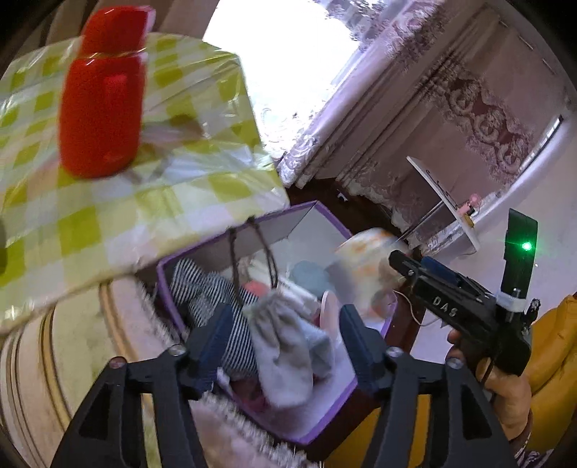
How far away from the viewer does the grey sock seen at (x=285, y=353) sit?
21.4cm
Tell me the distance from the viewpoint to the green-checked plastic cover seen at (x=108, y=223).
18.8cm
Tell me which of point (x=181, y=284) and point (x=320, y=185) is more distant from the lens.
point (x=320, y=185)
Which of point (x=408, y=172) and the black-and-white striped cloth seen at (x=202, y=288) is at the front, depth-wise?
the black-and-white striped cloth seen at (x=202, y=288)
